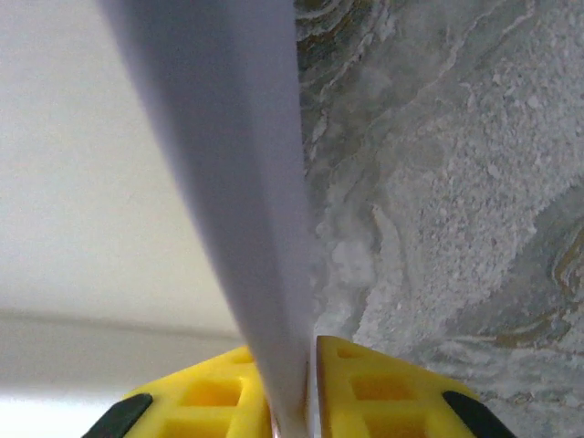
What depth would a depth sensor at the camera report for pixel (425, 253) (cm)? About 13.6 centimetres.
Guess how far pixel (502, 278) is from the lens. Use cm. About 13.9 centimetres.
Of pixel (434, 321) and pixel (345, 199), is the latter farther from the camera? No.
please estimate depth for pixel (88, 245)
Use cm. About 14.2 centimetres.
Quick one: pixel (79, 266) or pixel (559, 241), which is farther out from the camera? Pixel (79, 266).
